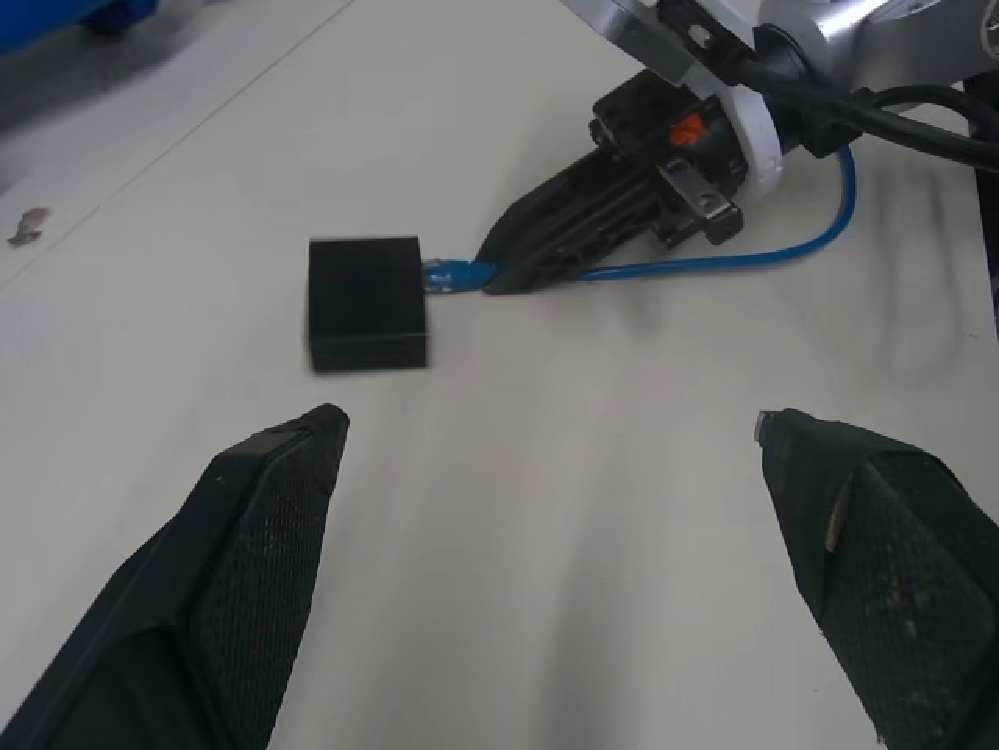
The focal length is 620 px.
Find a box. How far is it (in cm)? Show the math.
Position in the image: (364, 300)
Edge pixels: (308, 307), (425, 302)
Apparent size = sqrt((425 - 308)^2 + (307 - 302)^2) = 117 px
True size: about 4.4 cm
Distance from the camera = focal length * true size / apparent size = 620 * 4.4 / 117 = 23.3 cm
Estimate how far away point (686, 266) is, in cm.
26.7
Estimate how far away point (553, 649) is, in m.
0.176
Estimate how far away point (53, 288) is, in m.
0.250
